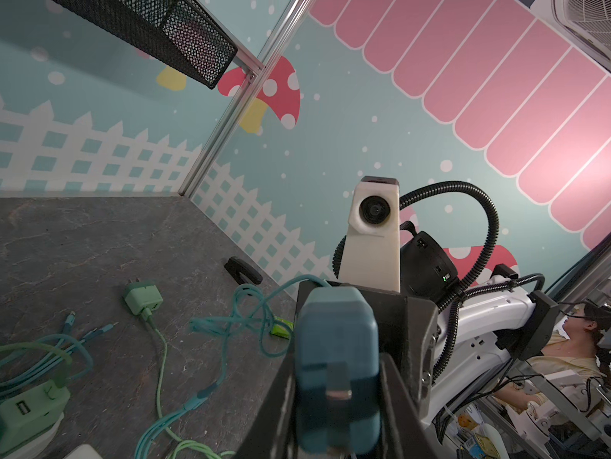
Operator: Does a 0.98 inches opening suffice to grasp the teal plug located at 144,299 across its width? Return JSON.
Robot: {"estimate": false}
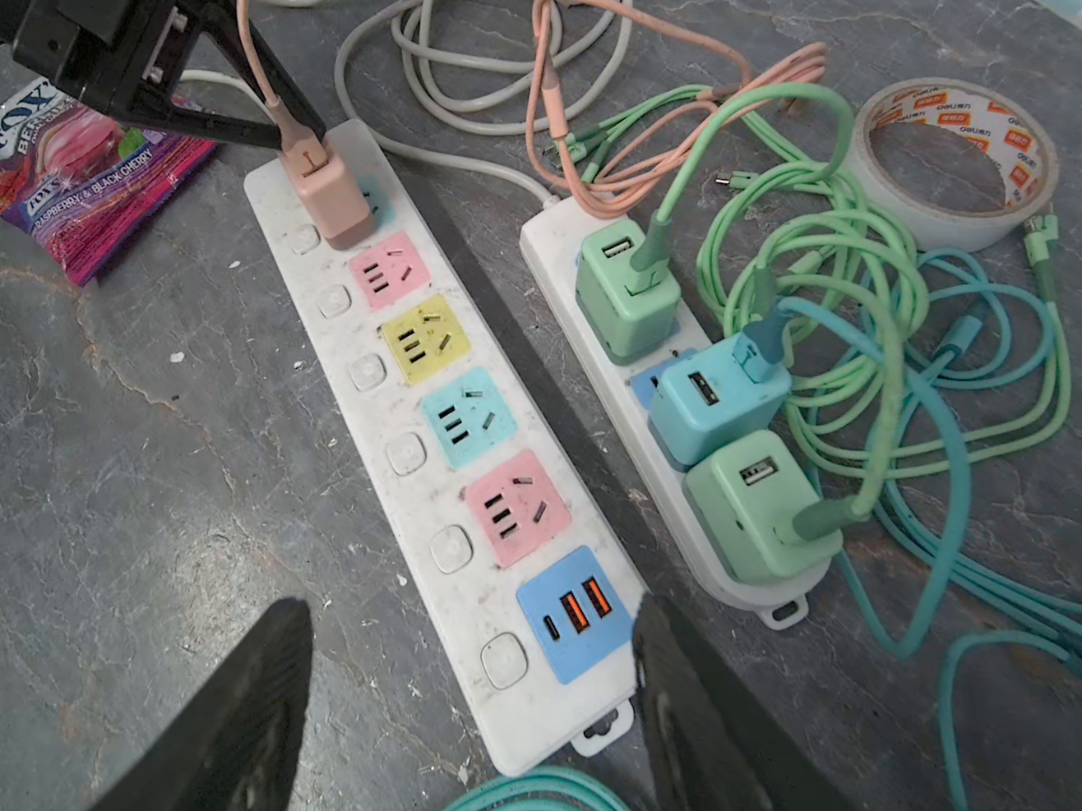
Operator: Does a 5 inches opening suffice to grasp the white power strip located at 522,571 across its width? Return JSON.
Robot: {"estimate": true}
